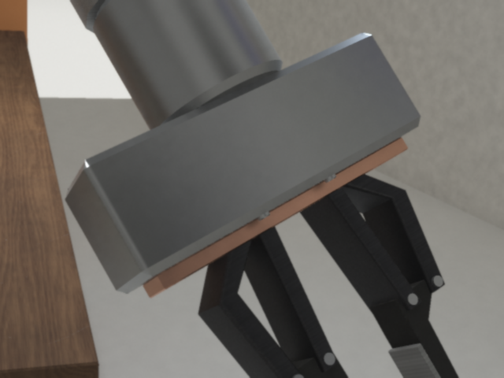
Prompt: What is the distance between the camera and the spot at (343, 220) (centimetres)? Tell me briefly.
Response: About 30.6 cm from the camera.

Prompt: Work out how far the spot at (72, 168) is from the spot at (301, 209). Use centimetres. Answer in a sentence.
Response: The distance is about 393.4 cm.

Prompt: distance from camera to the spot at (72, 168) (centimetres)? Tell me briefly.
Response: Depth: 411.4 cm.

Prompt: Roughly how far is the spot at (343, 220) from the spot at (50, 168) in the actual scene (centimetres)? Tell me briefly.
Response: Somewhere around 98.7 cm.

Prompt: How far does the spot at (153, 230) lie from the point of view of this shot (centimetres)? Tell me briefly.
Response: Depth: 26.6 cm.

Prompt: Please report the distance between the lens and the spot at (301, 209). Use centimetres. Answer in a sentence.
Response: I'd estimate 30.3 cm.

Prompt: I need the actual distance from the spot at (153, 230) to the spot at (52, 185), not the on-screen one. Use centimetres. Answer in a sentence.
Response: The distance is about 93.0 cm.

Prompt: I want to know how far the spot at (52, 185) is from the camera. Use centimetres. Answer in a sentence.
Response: I'd estimate 115.7 cm.

